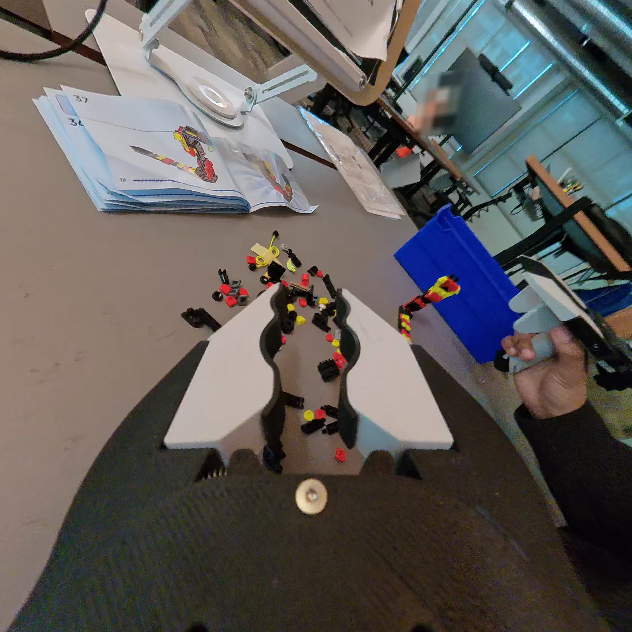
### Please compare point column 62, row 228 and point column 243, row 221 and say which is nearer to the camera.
Point column 62, row 228 is the nearer one.

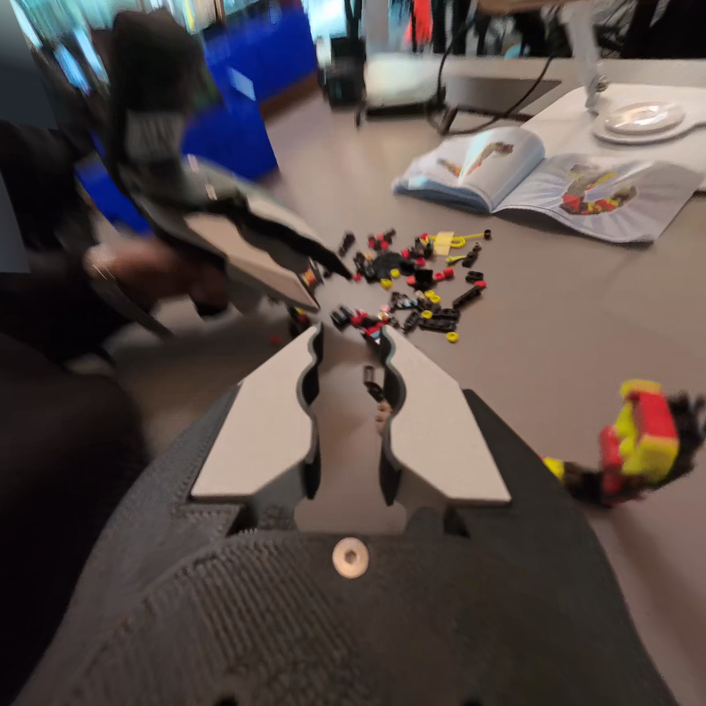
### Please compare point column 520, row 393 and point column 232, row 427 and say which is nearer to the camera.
Point column 232, row 427 is the nearer one.

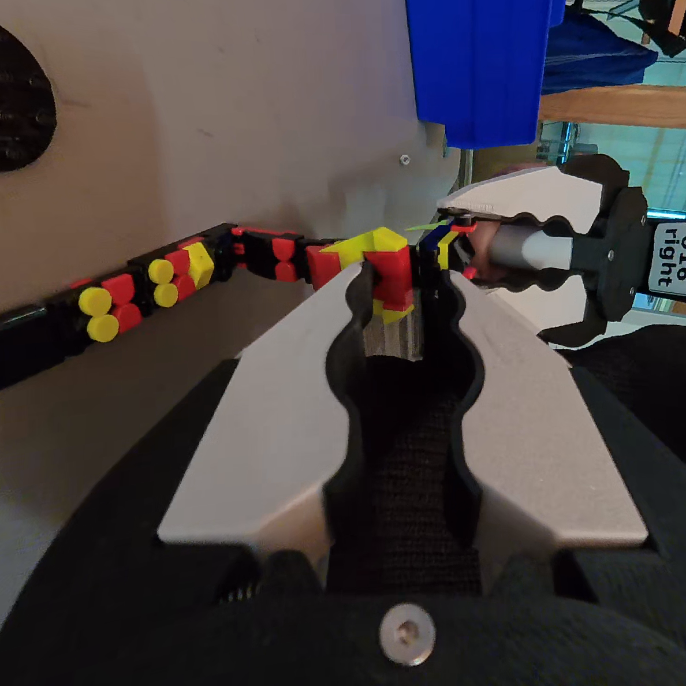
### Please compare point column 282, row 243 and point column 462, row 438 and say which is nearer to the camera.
Point column 462, row 438 is the nearer one.

